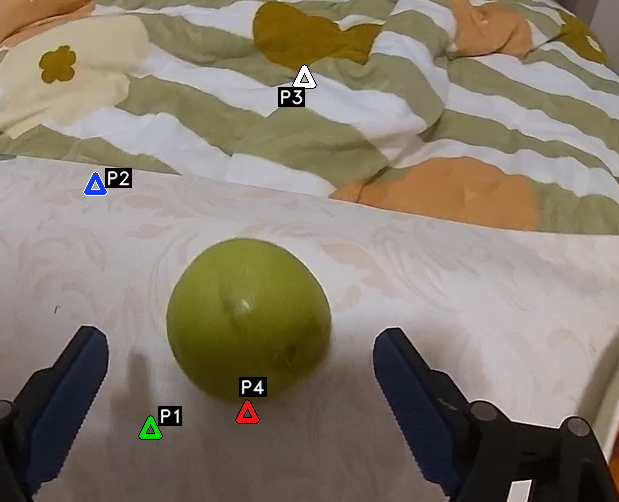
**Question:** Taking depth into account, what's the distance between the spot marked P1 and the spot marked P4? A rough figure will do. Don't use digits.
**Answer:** thirty-eight millimetres

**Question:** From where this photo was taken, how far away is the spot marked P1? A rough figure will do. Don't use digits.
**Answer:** one hundred twenty-four millimetres

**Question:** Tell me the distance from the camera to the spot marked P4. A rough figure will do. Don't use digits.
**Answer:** one hundred thirty-two millimetres

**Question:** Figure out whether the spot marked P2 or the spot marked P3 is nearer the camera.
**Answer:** the spot marked P2

